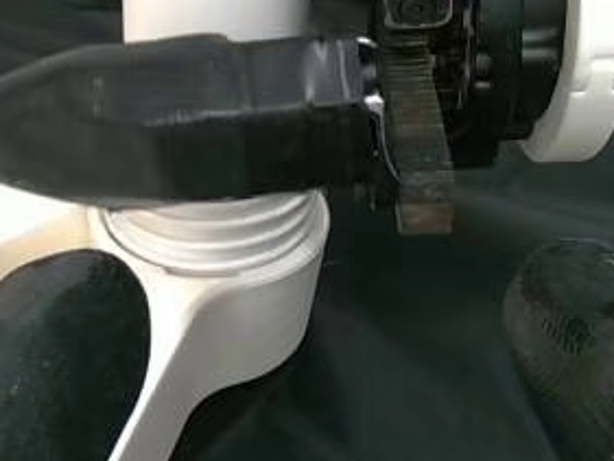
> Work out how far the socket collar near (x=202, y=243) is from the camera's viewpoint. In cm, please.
18.7 cm
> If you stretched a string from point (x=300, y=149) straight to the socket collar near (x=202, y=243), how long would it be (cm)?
5.6 cm
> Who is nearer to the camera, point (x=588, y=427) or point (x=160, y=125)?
point (x=588, y=427)
